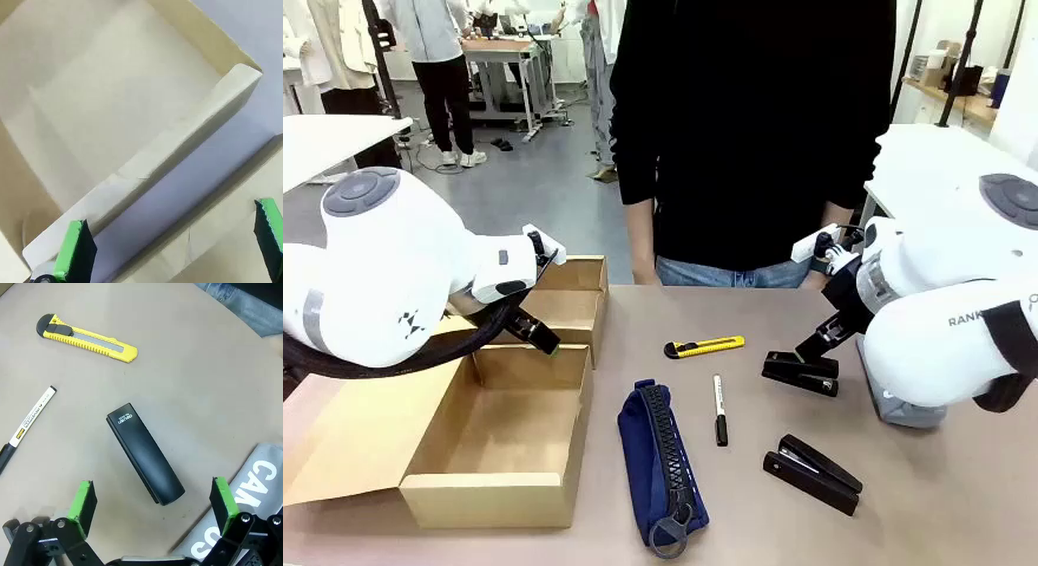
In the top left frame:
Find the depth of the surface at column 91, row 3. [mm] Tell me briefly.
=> Along the camera's viewing axis, the surface at column 91, row 3 is 260 mm out.
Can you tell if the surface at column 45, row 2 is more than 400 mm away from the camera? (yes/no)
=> No
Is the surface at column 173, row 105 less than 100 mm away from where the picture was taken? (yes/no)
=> No
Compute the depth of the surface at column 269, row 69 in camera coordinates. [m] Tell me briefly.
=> The distance from the camera to the surface at column 269, row 69 is 0.228 m.
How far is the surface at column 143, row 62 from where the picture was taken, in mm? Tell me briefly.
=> The camera sees the surface at column 143, row 62 at a depth of 248 mm.
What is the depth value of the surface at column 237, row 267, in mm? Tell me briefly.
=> The distance between the lens and the surface at column 237, row 267 is 226 mm.
